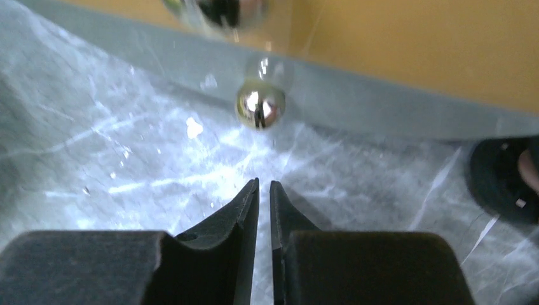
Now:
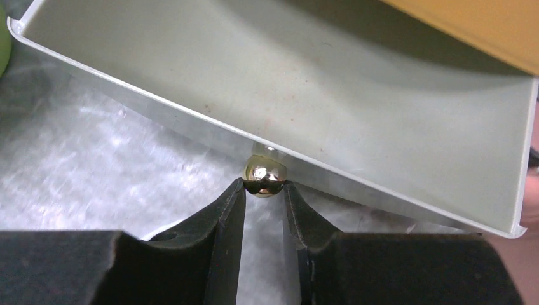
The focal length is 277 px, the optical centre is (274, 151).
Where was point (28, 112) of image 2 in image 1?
[0, 204]
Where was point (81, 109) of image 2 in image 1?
[47, 194]
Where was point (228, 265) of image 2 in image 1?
on the gripper
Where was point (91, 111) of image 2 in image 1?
[57, 194]
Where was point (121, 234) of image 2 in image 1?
on the gripper
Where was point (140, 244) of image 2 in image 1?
on the gripper
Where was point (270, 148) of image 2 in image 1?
moved
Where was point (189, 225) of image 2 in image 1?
on the gripper
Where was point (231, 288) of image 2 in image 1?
on the gripper
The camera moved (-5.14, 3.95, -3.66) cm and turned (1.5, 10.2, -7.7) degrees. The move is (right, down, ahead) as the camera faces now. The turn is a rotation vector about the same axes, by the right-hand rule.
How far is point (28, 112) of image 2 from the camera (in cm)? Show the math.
Same point in image 1: (0, 204)
Lens distortion: small
With the camera's turn undone = (0, 204) rotated by (-1.5, -10.2, 7.7) degrees = (-129, 175)
Shift in x = -129 - 28 = -157 px
Pixels from centre = -129 - 274 = -403 px
Depth = (focal length · move right - pixels from centre · move ahead) / shift = (277 · (-5.14) - (-403) · (-3.66)) / (-157) = (-1423.78 - 1474.98) / (-157) = -2898.76 / (-157) = 18.5 cm
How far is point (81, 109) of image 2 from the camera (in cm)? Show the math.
Same point in image 1: (47, 194)
Lens distortion: small
With the camera's turn undone = (47, 194) rotated by (-1.5, -10.2, 7.7) degrees = (-57, 170)
Shift in x = -57 - 81 = -138 px
Pixels from centre = -57 - 274 = -331 px
Depth = (focal length · move right - pixels from centre · move ahead) / shift = (277 · (-5.14) - (-331) · (-3.66)) / (-138) = (-1423.78 - 1211.46) / (-138) = -2635.24 / (-138) = 19.1 cm
